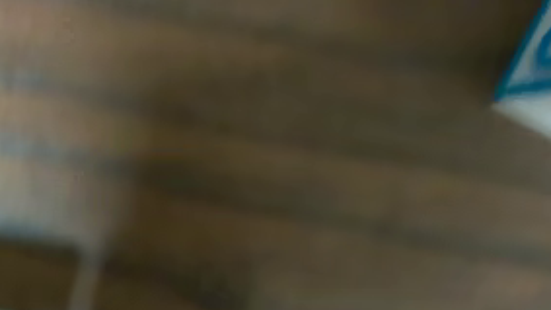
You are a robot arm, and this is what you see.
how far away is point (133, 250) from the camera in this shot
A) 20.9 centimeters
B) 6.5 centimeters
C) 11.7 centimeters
C
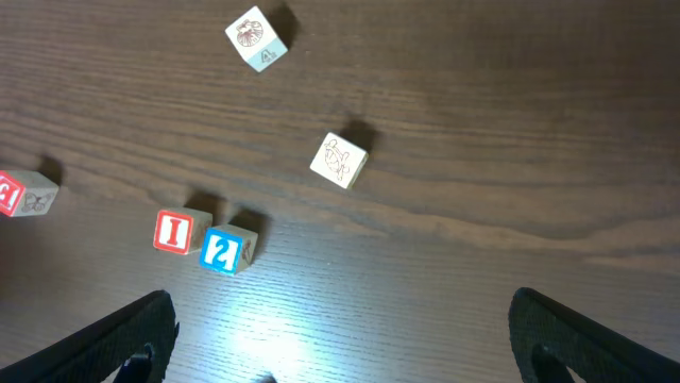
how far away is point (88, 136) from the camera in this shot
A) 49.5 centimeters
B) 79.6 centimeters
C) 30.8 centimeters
C
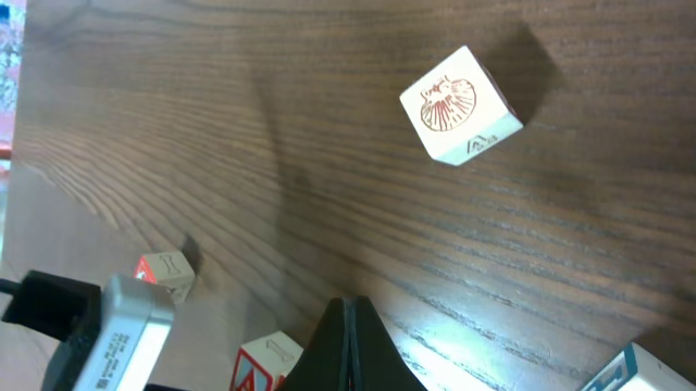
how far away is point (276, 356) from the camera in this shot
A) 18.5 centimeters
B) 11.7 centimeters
A
